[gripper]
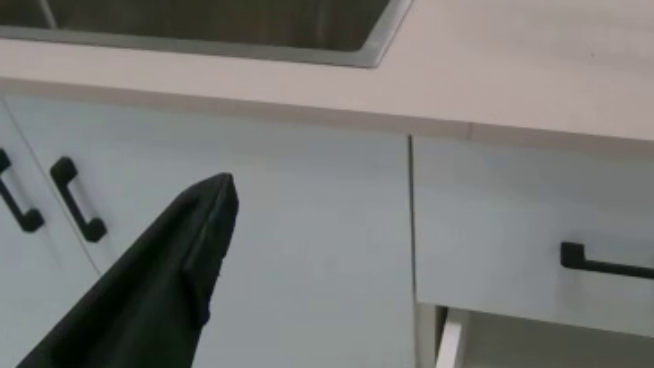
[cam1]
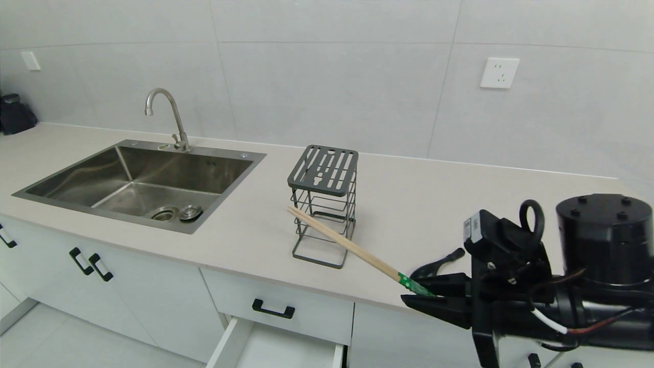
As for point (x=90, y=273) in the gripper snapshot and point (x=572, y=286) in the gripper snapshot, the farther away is point (x=90, y=273) in the gripper snapshot.
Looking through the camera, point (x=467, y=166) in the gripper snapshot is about 18.7 in away.
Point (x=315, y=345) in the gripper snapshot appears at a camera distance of 27.4 in.
